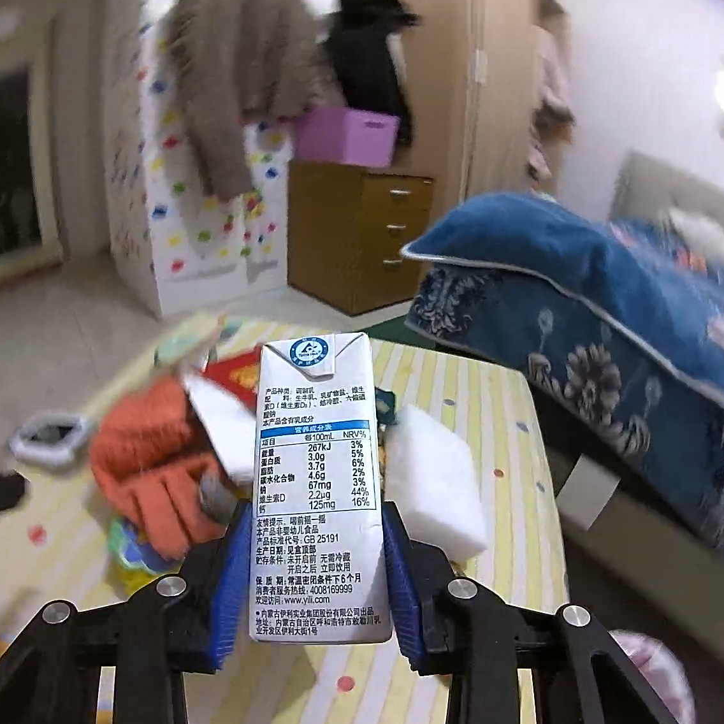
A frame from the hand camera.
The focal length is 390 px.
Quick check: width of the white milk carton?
about 1.5in
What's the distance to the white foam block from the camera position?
about 9.0in
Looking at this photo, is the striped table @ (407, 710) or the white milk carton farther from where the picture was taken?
the striped table
